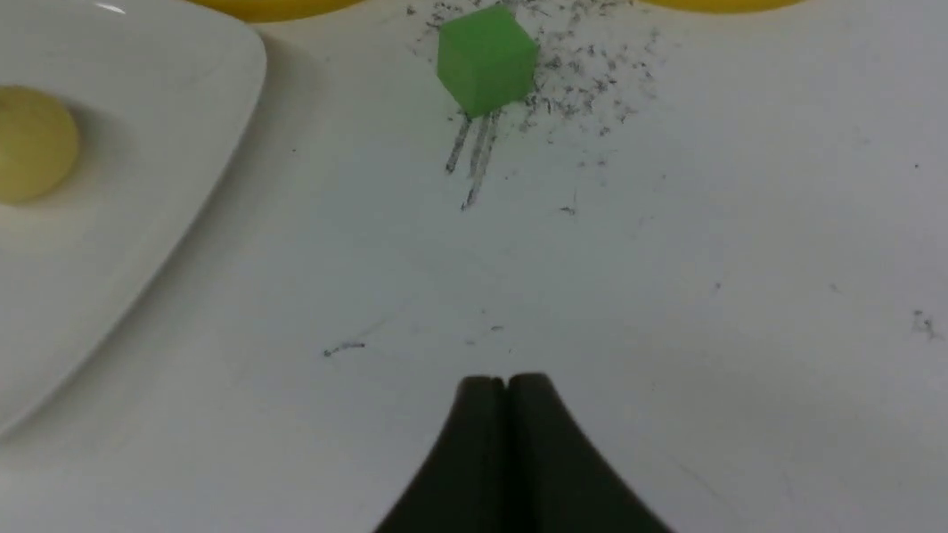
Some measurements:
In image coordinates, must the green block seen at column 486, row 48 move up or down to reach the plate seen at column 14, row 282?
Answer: down
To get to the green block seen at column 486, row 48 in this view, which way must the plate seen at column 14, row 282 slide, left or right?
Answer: right
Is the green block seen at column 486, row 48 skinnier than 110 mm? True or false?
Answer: true
